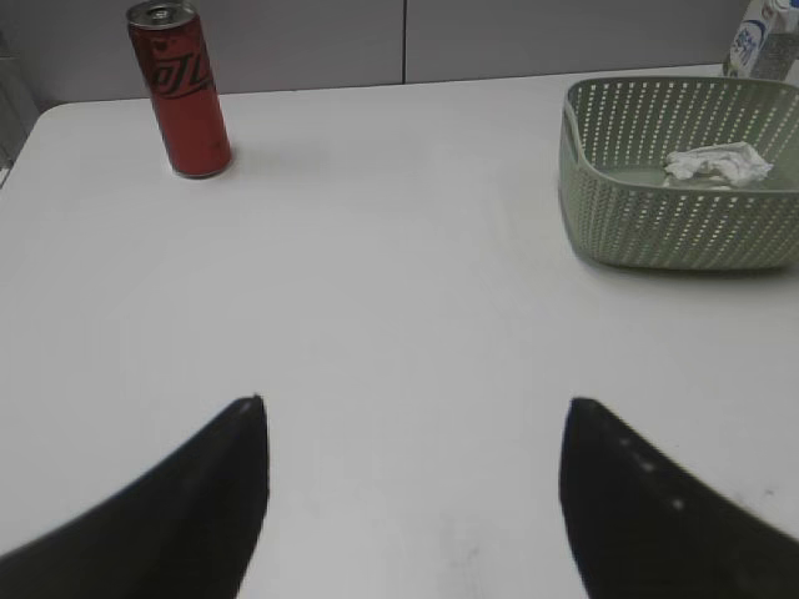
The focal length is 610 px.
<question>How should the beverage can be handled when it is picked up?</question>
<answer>Grip it gently around its sides and keep it upright.</answer>
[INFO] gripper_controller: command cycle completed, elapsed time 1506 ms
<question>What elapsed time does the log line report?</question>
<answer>1506 ms</answer>
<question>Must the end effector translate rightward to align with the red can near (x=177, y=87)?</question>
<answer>no</answer>
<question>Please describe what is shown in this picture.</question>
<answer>The picture shows a white tabletop holding a tall red can and a grey-green basket with a crumpled white item inside, with a partly visible carton behind the basket and two dark gripper fingers in the foreground.</answer>
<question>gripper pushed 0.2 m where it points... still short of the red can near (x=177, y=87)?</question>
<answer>yes</answer>
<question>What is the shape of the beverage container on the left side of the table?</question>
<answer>A tall, slim cylinder.</answer>
